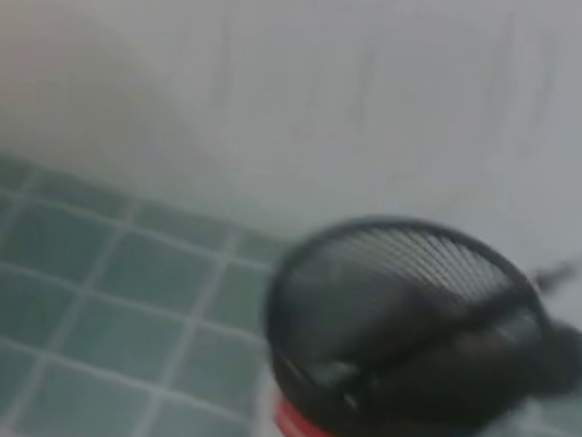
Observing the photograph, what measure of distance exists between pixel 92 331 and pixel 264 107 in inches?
4.88

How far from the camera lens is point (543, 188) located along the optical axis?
505mm

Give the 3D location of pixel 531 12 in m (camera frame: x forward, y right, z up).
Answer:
(0.467, 0.091, 0.078)

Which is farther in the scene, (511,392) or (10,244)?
(10,244)

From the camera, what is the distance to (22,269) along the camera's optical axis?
20.26 inches

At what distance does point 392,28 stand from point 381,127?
1.77 inches

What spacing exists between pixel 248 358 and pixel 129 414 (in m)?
0.059

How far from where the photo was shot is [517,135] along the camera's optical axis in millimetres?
495

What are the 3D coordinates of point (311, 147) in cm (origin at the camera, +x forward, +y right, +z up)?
(53.1, 0.9, 3.1)

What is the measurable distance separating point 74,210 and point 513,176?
0.654 ft

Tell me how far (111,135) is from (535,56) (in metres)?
0.202

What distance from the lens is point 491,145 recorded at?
501 mm

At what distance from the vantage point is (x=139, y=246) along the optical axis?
21.20 inches

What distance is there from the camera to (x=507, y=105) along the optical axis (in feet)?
1.607

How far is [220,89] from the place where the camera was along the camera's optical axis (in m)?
0.530

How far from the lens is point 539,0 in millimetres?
464

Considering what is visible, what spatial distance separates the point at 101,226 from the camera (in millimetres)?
545

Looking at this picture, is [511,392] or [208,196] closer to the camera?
[511,392]

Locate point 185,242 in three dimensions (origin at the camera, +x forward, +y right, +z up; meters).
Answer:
(0.547, -0.049, -0.011)

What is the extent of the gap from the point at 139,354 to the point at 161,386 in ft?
0.064
